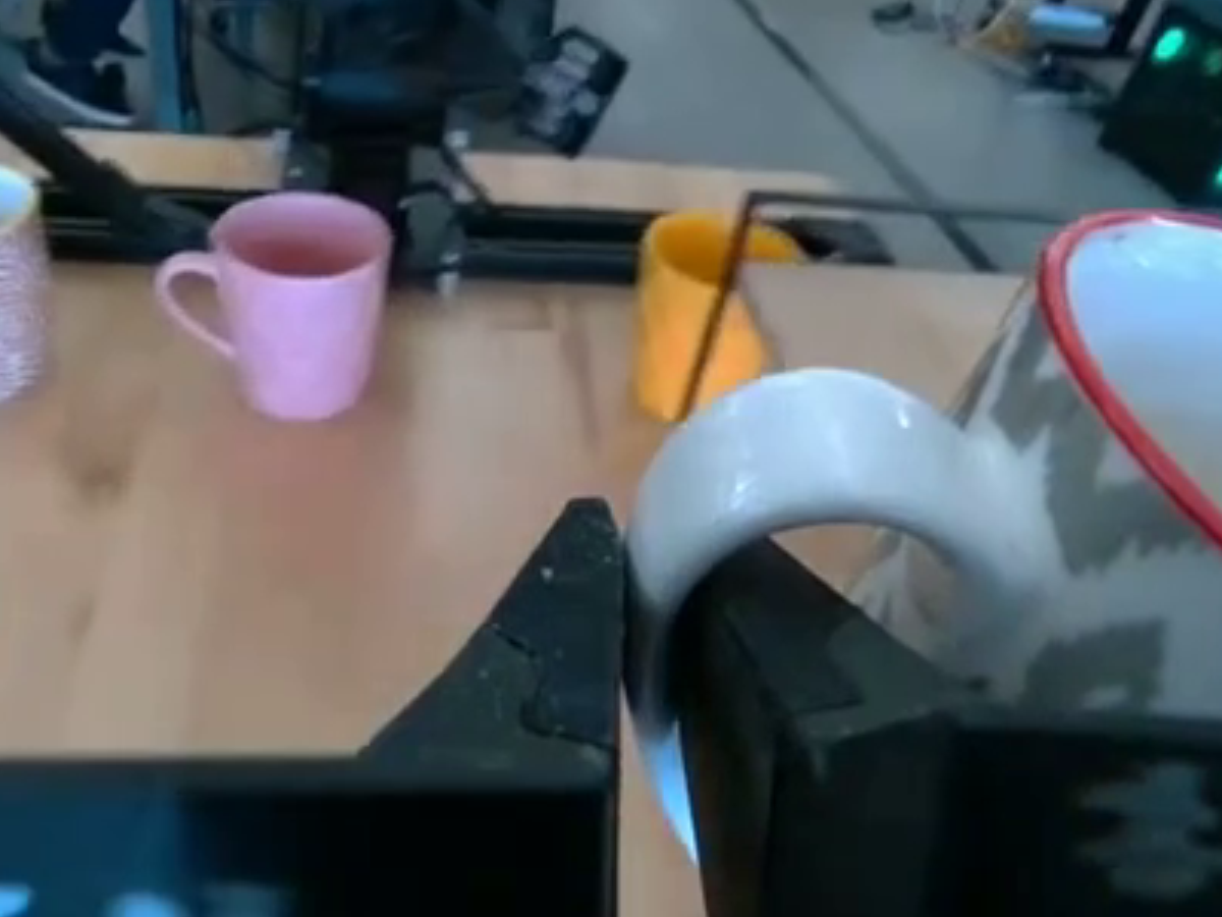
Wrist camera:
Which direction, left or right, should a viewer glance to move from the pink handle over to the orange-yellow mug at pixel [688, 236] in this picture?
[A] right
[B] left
[A] right
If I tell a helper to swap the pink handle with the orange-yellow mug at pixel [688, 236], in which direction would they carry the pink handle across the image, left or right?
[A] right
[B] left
[A] right
